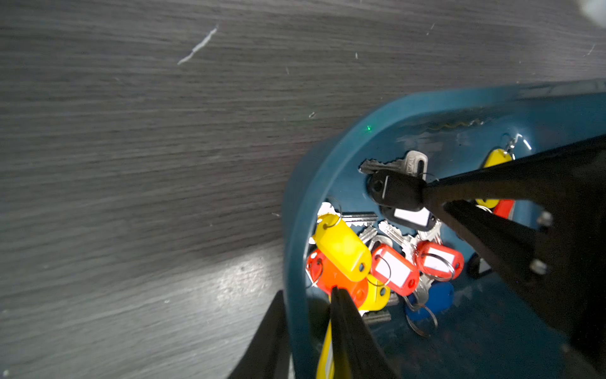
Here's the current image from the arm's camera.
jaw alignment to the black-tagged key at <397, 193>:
right by 5.3 cm, up by 2.8 cm
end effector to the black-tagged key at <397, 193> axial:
4.5 cm
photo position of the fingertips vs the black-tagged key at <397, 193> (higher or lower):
lower
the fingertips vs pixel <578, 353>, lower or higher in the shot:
higher
